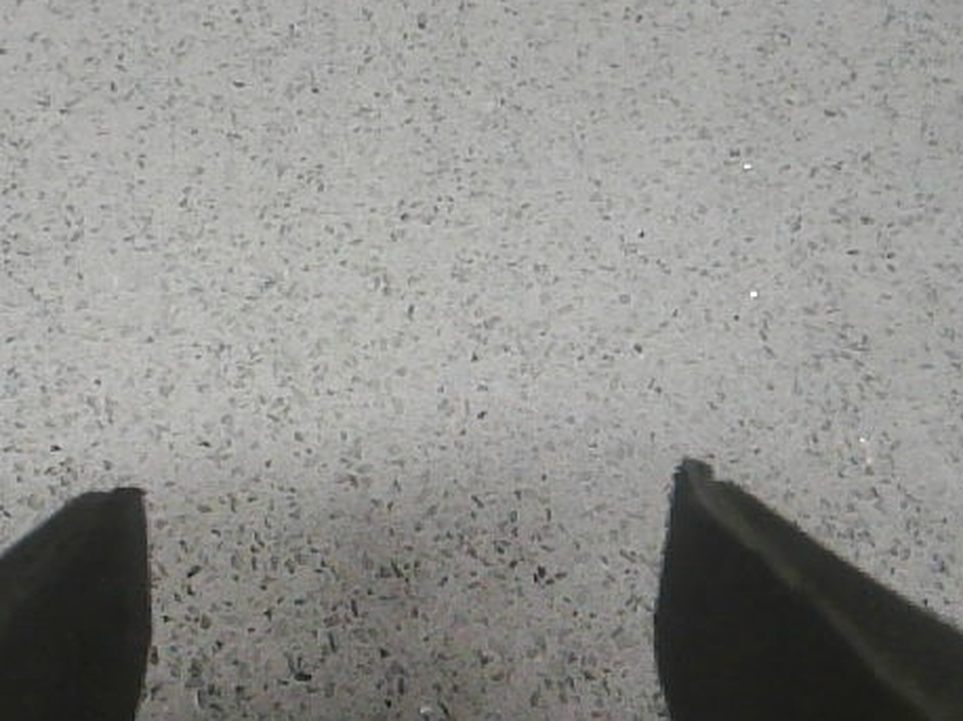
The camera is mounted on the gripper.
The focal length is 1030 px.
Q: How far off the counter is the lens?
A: 23.7 cm
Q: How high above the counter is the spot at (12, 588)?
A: 14.2 cm
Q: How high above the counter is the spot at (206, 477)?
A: 0.0 cm
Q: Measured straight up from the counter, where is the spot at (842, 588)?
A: 15.0 cm
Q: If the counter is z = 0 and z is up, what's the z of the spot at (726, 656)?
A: 13.5 cm
